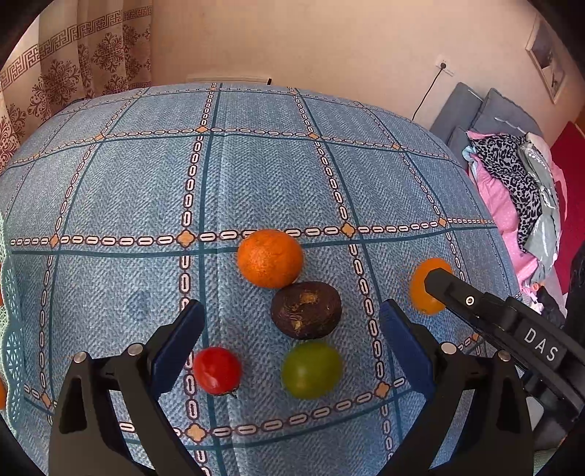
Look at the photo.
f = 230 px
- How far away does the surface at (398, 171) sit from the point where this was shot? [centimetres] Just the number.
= 24.6
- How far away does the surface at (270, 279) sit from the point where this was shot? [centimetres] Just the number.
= 12.5
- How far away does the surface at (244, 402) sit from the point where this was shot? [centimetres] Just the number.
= 10.6
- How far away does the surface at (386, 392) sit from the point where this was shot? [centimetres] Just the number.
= 12.5
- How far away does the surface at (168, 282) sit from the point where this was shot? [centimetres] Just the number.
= 13.1
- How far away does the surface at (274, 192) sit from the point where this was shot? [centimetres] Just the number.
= 18.6
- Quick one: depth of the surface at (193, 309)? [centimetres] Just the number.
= 9.6
